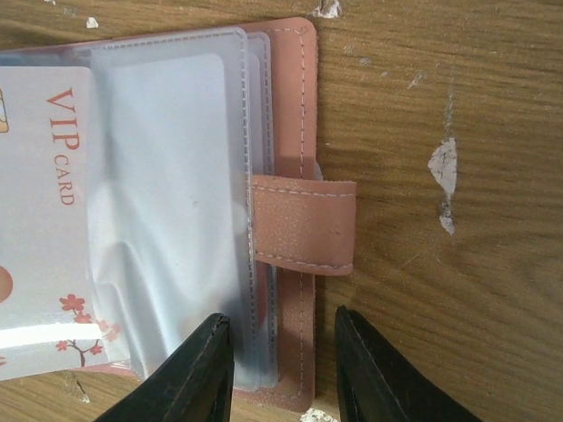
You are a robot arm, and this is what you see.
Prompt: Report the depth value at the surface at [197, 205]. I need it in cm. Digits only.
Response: 8.8

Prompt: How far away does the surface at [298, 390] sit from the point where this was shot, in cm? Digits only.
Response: 9.9

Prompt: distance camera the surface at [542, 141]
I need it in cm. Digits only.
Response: 7.9

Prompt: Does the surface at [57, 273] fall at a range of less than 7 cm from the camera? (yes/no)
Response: No

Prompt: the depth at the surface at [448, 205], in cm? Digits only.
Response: 8.6

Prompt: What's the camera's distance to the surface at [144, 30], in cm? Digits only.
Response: 10.1

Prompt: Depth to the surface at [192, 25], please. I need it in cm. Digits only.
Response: 9.7

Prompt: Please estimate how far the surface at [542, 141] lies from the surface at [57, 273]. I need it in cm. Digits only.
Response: 12.9

